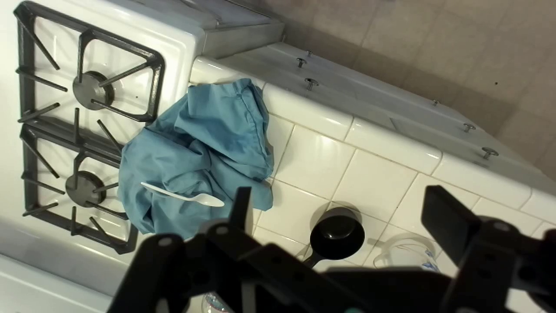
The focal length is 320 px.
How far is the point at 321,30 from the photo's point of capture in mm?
1457

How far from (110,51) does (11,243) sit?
0.52 m

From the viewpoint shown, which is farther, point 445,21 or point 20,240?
point 445,21

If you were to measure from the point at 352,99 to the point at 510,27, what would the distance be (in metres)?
1.10

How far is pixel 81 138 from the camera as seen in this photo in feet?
2.04

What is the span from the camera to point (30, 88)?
1.984ft

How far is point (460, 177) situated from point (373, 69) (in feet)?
3.36

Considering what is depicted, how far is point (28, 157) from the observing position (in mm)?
665

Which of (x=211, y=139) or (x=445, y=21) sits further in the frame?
(x=445, y=21)

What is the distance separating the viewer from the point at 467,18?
134.8cm

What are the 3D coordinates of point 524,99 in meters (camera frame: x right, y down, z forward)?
(1.108, -0.267, 1.442)

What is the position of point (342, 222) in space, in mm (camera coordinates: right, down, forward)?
(116, 119, 593)

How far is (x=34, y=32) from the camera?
22.10 inches

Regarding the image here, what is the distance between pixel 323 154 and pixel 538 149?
1.49 meters

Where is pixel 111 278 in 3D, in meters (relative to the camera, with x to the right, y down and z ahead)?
(-0.381, 0.272, 0.722)

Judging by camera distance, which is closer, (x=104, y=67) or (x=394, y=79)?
(x=104, y=67)

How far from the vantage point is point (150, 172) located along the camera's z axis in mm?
532

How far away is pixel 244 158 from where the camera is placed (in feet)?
1.77

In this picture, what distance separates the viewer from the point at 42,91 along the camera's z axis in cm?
61.2

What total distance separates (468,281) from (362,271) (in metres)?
0.03

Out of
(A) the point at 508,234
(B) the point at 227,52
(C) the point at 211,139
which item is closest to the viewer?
(A) the point at 508,234

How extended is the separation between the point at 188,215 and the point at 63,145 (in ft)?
0.99

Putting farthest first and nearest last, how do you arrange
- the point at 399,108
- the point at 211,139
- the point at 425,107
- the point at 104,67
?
1. the point at 425,107
2. the point at 399,108
3. the point at 104,67
4. the point at 211,139
